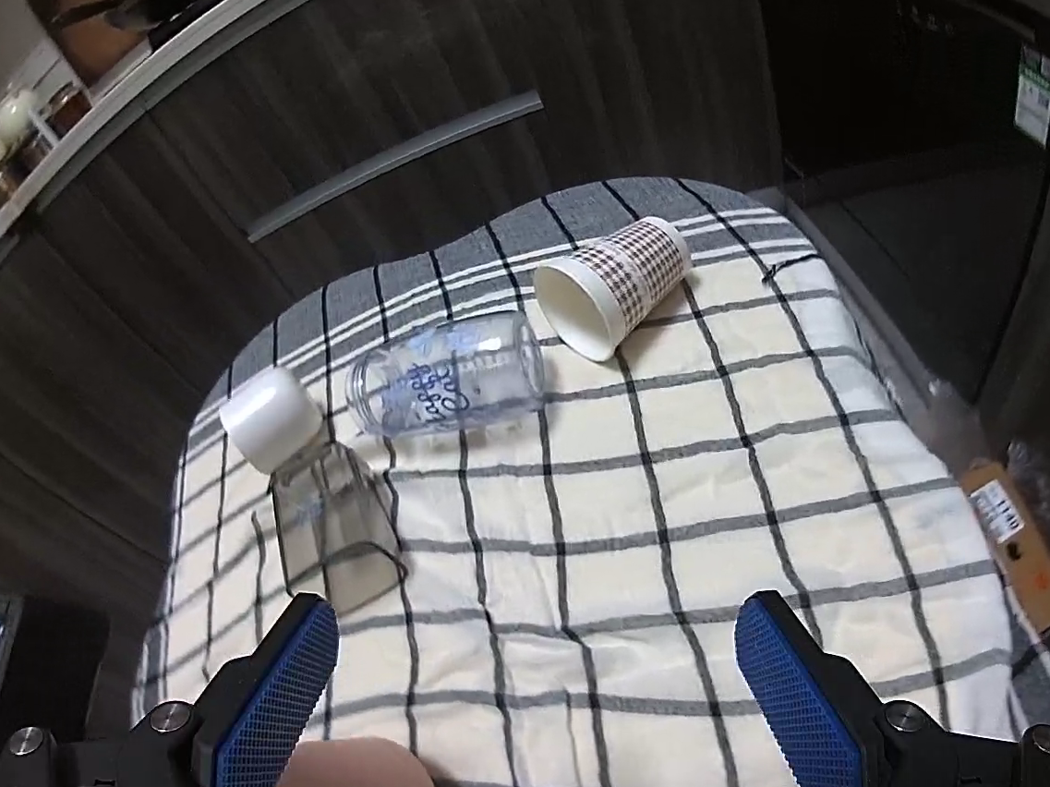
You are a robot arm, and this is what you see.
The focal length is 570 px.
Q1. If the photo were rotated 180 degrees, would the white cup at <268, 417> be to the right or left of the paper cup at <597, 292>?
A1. Right

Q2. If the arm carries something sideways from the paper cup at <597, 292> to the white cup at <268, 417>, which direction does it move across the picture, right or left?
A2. Left

